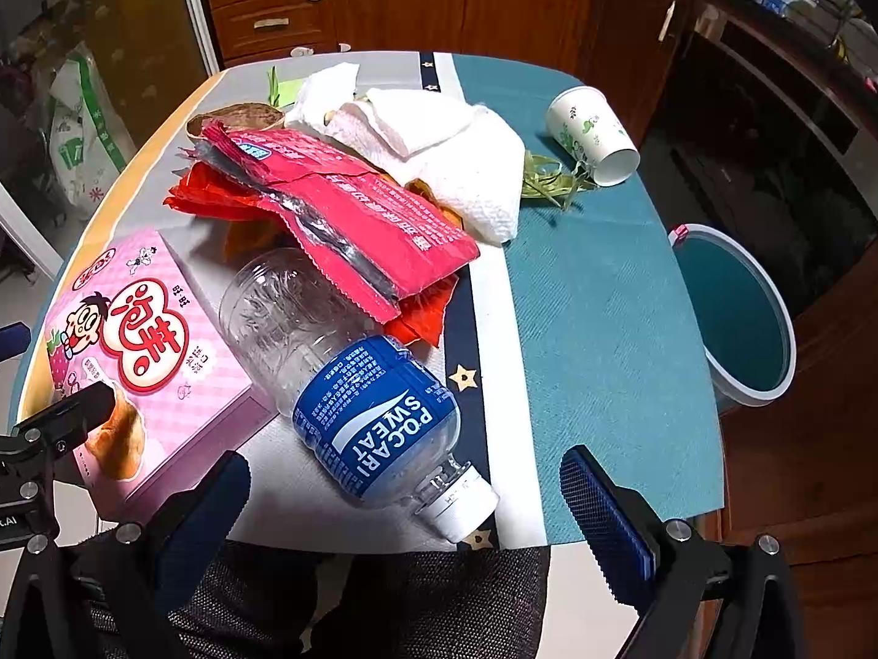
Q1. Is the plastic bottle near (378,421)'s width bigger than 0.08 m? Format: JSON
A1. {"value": false}

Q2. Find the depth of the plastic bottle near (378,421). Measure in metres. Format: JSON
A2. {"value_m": 0.138}

